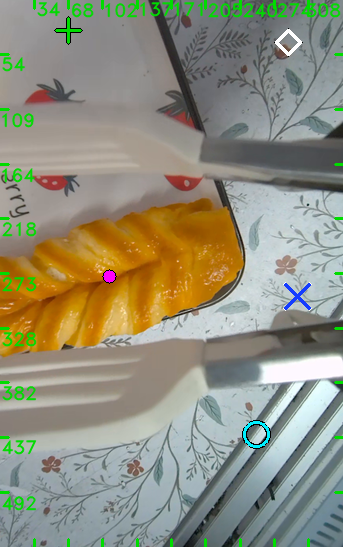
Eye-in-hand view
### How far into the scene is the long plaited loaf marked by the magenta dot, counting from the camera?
Depth: 20.9 cm.

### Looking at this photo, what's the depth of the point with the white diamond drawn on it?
21.6 cm.

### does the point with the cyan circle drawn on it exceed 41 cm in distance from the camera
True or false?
False.

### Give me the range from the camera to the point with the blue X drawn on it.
Looks like 24.9 cm.

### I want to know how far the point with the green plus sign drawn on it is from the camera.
Around 20.7 cm.

